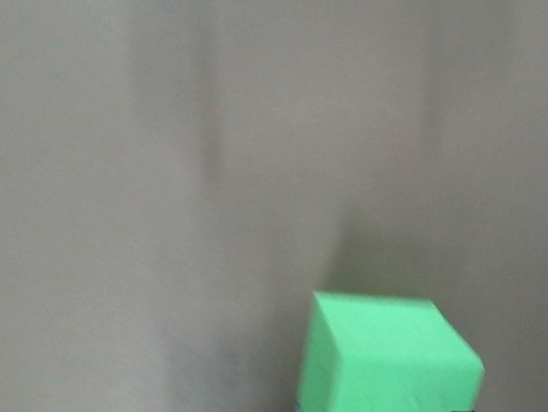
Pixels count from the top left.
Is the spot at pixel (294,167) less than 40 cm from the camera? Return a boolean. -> true
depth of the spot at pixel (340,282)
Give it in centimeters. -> It's 25.8 cm away.
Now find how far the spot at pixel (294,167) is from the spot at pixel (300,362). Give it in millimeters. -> The distance is about 99 mm.
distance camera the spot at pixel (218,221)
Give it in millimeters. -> Depth: 247 mm.
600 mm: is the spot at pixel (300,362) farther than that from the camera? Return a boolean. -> false
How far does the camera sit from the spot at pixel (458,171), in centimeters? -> It's about 25.0 cm away.
